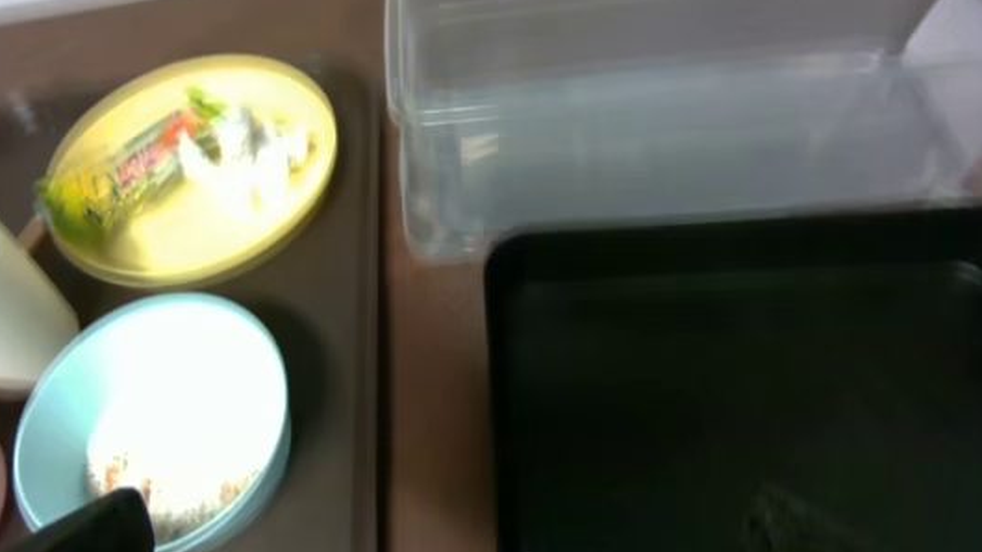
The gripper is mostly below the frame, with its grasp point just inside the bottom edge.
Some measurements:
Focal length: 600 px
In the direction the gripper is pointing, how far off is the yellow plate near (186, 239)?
about 10.9 inches
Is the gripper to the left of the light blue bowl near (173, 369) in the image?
no
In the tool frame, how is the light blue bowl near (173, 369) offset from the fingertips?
left 5.4 inches, down 3.2 inches, forward 7.9 inches
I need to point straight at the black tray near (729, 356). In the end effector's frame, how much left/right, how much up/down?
right 5.7 inches, down 2.7 inches
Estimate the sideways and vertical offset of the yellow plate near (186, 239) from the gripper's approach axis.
left 6.0 inches, down 1.4 inches
